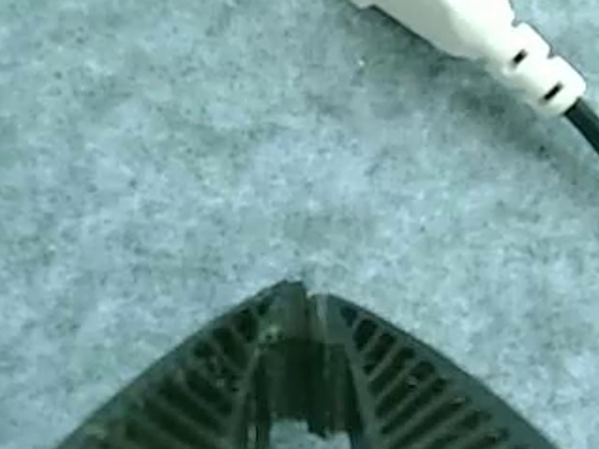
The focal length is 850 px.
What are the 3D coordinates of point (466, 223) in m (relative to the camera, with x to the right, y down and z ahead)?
(0.026, 0.000, 0.133)

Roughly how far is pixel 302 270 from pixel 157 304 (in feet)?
0.073

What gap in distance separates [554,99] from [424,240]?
0.097 feet

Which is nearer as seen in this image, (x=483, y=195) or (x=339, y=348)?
(x=339, y=348)

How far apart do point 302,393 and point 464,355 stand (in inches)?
1.19

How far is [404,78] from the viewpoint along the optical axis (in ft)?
0.441

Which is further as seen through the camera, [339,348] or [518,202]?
[518,202]

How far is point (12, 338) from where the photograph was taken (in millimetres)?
133

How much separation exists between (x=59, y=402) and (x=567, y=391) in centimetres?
7.6

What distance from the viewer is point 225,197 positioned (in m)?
0.133

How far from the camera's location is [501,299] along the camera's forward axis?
5.20 inches

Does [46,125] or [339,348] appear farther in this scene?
[46,125]

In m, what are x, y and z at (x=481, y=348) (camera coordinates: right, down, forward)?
(0.028, 0.019, 0.132)

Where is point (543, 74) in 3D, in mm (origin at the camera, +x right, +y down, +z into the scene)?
(36, -22, 122)

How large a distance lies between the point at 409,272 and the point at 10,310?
0.060 metres

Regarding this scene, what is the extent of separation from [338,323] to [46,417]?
4.9cm

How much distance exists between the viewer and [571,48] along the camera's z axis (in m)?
0.135

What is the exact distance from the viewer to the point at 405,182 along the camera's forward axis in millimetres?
133

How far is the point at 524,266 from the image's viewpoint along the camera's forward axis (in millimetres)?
132

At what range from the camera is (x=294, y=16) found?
136 millimetres

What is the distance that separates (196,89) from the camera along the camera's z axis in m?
0.135
